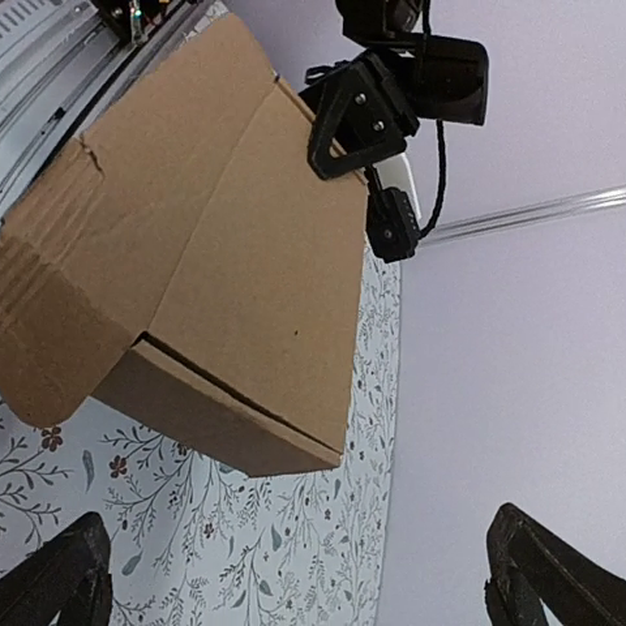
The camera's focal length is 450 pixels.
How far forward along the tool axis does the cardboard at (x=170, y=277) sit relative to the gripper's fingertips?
approx. 59 mm
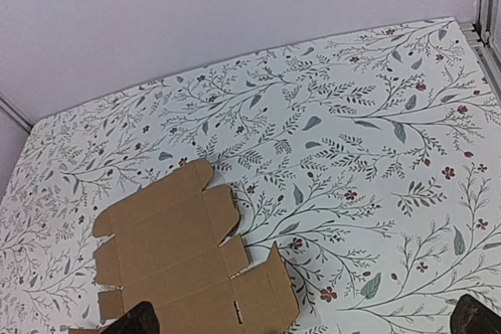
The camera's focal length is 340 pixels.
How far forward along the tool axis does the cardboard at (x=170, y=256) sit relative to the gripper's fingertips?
approx. 273 mm
